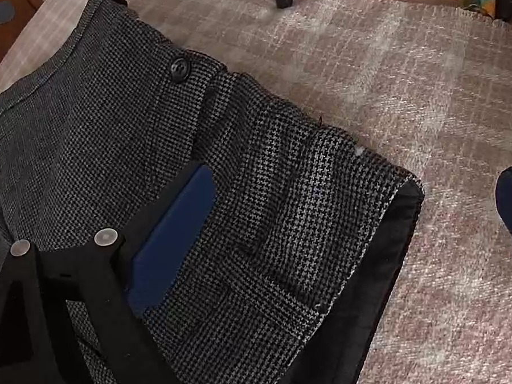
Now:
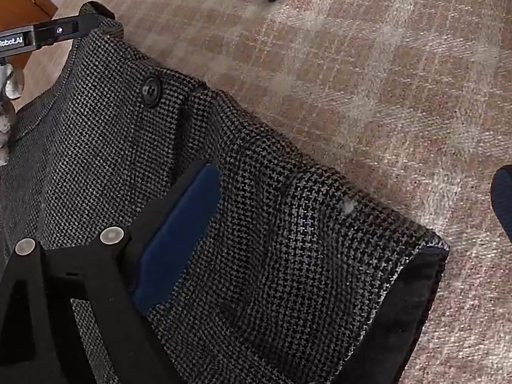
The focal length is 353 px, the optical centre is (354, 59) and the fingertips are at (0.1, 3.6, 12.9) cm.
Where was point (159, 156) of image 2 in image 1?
[183, 124]
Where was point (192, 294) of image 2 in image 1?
[209, 238]
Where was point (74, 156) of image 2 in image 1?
[95, 121]
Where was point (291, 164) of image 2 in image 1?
[313, 124]
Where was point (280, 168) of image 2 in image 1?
[305, 126]
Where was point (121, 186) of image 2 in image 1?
[140, 150]
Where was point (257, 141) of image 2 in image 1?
[283, 108]
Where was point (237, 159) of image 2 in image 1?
[267, 121]
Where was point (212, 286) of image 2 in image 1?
[230, 230]
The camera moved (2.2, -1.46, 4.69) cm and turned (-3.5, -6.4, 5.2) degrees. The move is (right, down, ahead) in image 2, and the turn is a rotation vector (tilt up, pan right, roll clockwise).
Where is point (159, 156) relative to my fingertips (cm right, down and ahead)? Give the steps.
Match in image 1: (183, 124)
Lens distortion: too large to triangulate
Depth: about 14.9 cm
Right of the camera: about -9.5 cm
Down from the camera: about 4.8 cm
Offset = (right, down, depth) - fingertips = (-9.5, 4.8, 14.9) - (0.1, 3.6, 12.9) = (-9.6, 1.2, 2.0) cm
If I closed now, would that point be between the fingertips? no
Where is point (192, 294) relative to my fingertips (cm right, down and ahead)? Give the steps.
Match in image 1: (209, 238)
Lens distortion: too large to triangulate
Depth: about 11.0 cm
Right of the camera: about -6.7 cm
Down from the camera: about 9.7 cm
Offset = (right, down, depth) - fingertips = (-6.7, 9.7, 11.0) - (0.1, 3.6, 12.9) = (-6.8, 6.1, -1.9) cm
If I closed now, would that point be between the fingertips? no
